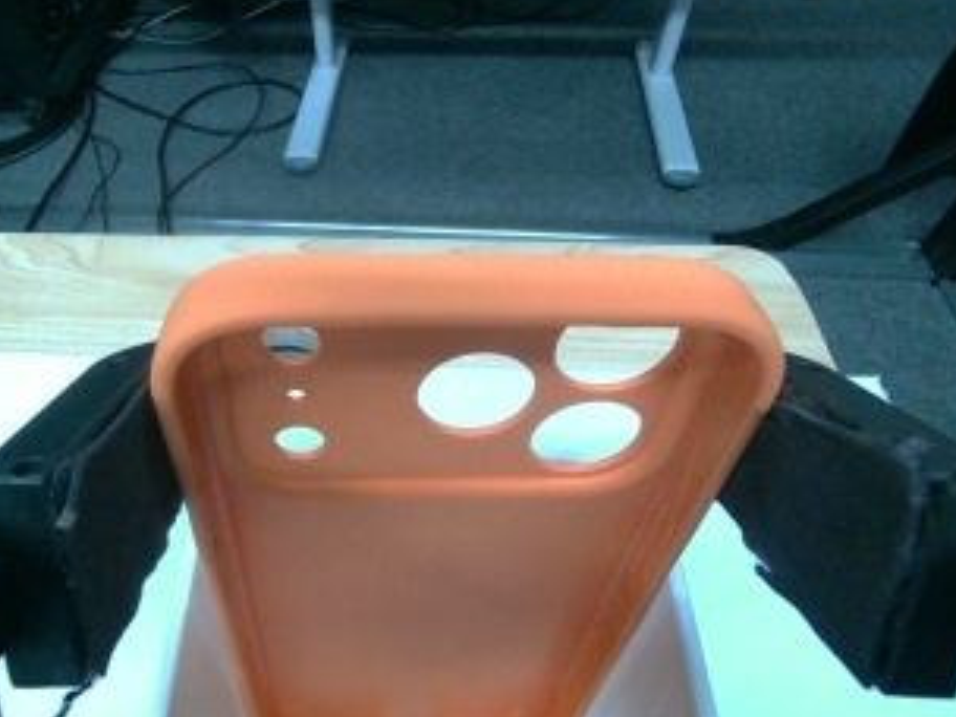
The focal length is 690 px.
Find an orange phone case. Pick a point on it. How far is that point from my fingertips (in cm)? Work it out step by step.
Where the fingertips would meet: at (433, 385), depth ≈ 11.2 cm
Orange phone case: at (438, 558), depth ≈ 10.2 cm
Ahead = object depth - fingertip depth = 10.2 - 11.2 = -1.0 cm
Right of the fingertips ≈ 0.0 cm
Down from the fingertips ≈ 2.5 cm
Total distance = sqrt(ahead^2 + right^2 + down^2) = sqrt((-1.0)^2 + 0.0^2 + 2.5^2) = 2.7 cm
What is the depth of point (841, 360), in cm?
108.7
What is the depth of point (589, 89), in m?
1.563
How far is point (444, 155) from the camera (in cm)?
142.8
